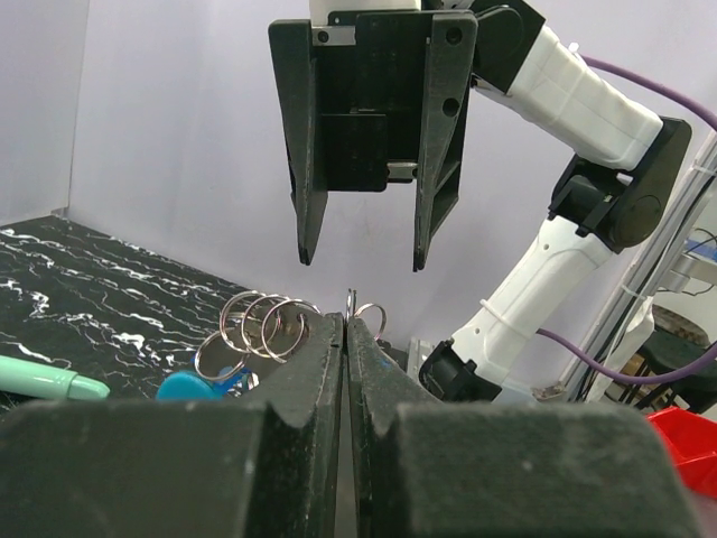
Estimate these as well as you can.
<question>How far is it, along the gripper's heading, from the fingertips to the teal pen?
A) 220 millimetres
B) 416 millimetres
C) 116 millimetres
D) 789 millimetres</question>
<answer>C) 116 millimetres</answer>
<question>How much left-right adjustment before the fingers are lined up with the teal pen?
A) 325 millimetres right
B) 325 millimetres left</question>
<answer>B) 325 millimetres left</answer>
